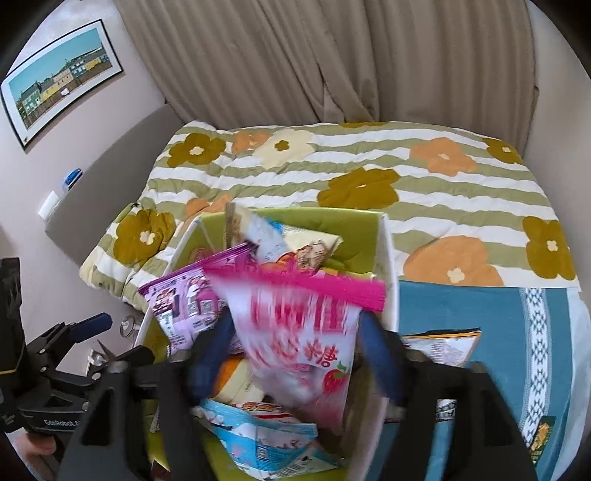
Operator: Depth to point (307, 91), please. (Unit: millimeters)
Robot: 964 mm
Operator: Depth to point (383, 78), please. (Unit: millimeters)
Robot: 848 mm
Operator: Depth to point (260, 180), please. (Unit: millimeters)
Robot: 851 mm
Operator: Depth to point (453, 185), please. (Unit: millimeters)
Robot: 607 mm
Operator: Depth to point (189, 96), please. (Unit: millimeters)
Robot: 1108 mm
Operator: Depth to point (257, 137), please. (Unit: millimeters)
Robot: 1070 mm
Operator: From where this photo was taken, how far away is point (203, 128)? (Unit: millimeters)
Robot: 1083 mm
